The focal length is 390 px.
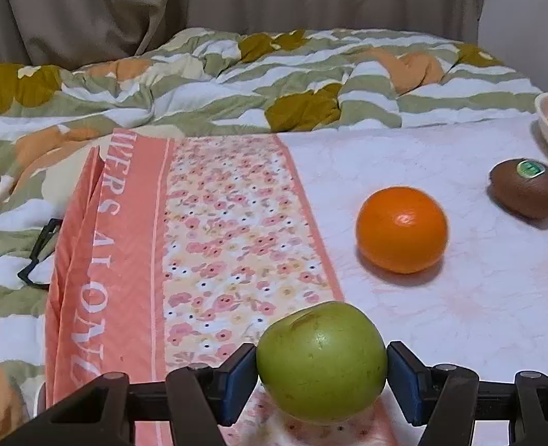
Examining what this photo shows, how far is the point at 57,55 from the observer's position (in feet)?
3.50

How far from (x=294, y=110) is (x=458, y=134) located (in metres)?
0.43

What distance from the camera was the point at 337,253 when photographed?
248 mm

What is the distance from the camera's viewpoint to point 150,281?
0.24 meters

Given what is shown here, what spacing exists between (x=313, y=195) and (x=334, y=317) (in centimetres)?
16.9

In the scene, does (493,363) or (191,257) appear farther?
(191,257)

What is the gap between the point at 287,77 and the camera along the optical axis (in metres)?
0.87

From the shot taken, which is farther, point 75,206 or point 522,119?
point 522,119

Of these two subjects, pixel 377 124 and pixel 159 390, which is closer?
pixel 159 390

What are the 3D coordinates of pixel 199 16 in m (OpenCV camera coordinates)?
(-0.277, -0.722, 1.203)

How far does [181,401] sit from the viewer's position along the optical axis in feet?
0.28

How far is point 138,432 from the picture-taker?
0.554 feet

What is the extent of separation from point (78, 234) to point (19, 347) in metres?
0.30

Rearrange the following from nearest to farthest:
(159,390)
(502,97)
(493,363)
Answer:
(159,390) < (493,363) < (502,97)

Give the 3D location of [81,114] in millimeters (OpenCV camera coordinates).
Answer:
(-448, -256, 793)

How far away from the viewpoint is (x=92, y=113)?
80.0cm

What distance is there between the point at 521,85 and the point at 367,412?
3.328 ft

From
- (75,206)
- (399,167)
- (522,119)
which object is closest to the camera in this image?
(75,206)

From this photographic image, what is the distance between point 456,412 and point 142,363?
17.6 cm

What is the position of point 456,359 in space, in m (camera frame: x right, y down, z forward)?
(0.098, 0.074, 0.184)

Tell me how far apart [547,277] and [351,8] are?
4.475 feet

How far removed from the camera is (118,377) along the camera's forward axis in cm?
9.6

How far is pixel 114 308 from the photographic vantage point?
22.9 cm
